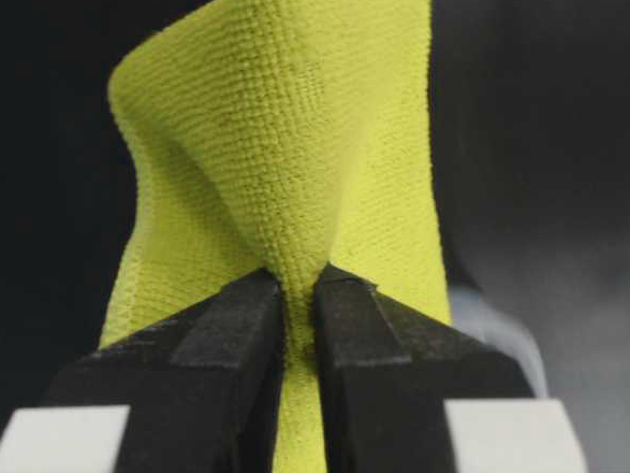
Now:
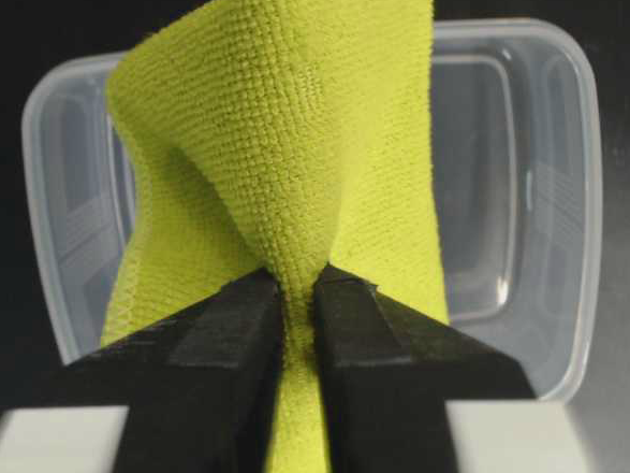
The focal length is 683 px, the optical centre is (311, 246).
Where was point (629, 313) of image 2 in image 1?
out of view
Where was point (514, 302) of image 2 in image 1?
out of view
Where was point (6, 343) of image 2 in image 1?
out of view
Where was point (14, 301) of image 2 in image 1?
out of view
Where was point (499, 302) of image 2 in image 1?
out of view
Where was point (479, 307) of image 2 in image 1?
out of view
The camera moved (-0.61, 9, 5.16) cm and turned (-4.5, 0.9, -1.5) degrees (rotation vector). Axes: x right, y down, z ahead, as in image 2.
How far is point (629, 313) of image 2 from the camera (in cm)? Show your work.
Match in image 1: out of view, so can't triangulate
Depth: about 30.2 cm
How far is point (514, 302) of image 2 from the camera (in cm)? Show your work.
Match in image 1: out of view, so can't triangulate
Depth: about 29.5 cm
